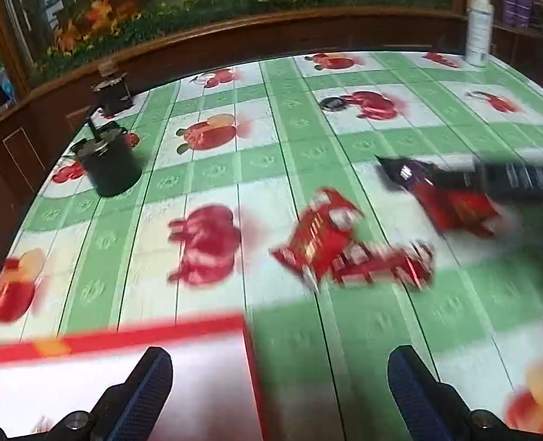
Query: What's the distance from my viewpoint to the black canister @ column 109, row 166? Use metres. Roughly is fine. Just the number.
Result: 0.31
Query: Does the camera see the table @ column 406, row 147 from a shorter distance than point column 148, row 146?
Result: yep
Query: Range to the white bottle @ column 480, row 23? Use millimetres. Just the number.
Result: 458
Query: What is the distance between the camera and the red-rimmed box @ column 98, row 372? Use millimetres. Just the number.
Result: 183
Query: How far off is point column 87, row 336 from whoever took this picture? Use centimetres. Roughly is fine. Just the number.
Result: 18
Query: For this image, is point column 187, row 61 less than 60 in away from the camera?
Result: yep
